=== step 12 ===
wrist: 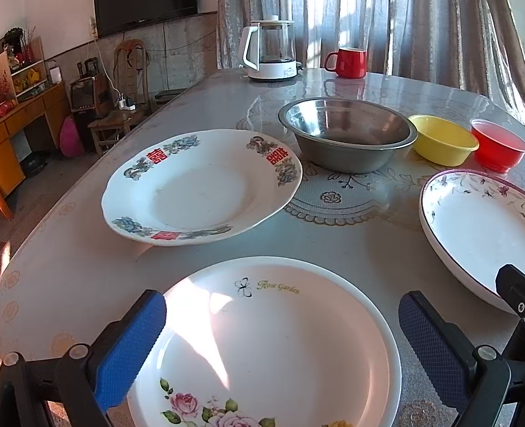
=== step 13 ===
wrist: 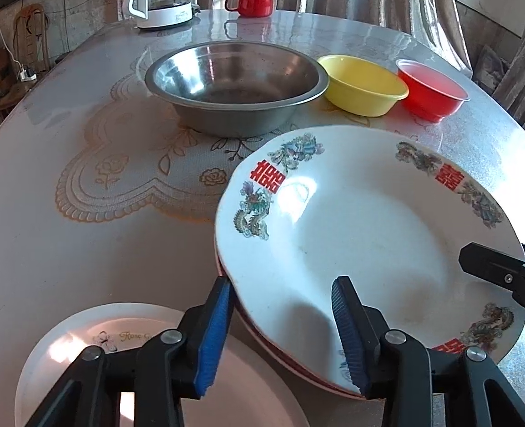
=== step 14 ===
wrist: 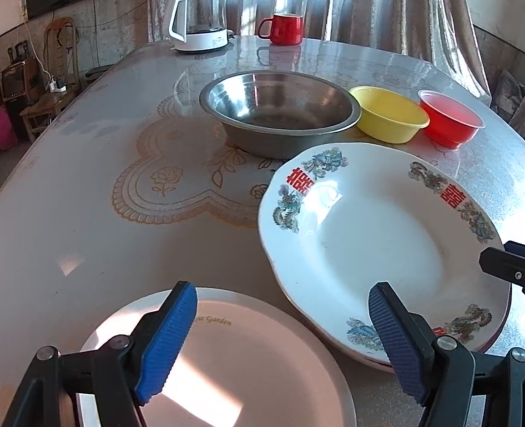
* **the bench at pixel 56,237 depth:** 20.8 cm.
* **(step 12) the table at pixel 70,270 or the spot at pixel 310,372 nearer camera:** The spot at pixel 310,372.
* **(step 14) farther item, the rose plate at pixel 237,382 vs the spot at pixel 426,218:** The spot at pixel 426,218.
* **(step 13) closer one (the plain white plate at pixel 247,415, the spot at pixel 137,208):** The plain white plate at pixel 247,415.
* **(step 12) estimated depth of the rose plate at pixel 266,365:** 14.9 cm.
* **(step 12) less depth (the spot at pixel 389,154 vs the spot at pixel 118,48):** The spot at pixel 389,154.
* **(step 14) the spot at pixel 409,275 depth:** 18.4 cm.
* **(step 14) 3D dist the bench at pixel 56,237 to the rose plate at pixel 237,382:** 20.5 cm.
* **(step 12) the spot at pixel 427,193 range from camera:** 23.3 cm.
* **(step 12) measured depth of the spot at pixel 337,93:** 57.0 cm.
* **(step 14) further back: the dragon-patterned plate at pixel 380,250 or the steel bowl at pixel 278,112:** The steel bowl.
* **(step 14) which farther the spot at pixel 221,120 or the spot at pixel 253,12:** The spot at pixel 253,12.
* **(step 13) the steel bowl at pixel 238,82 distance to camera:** 28.6 cm.
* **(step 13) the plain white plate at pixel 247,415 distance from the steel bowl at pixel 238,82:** 29.9 cm.
